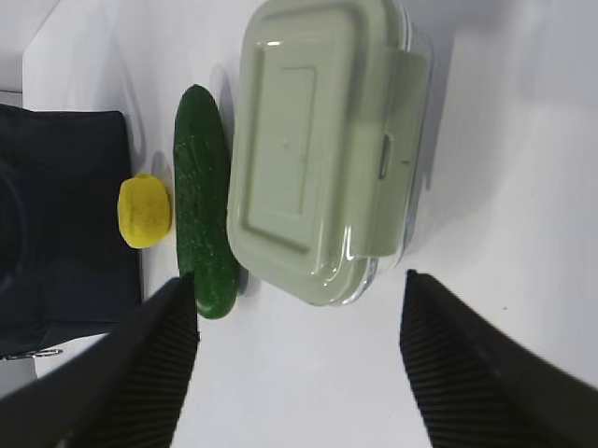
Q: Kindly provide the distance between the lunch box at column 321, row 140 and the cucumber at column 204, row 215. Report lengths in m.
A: 0.155 m
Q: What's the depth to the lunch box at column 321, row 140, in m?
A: 0.197 m
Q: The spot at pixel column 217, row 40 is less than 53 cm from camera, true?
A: Yes
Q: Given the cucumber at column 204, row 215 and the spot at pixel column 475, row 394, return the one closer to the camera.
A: The spot at pixel column 475, row 394
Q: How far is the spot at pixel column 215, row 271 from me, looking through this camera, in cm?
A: 32.2 cm
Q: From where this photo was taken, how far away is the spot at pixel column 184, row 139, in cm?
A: 33.4 cm
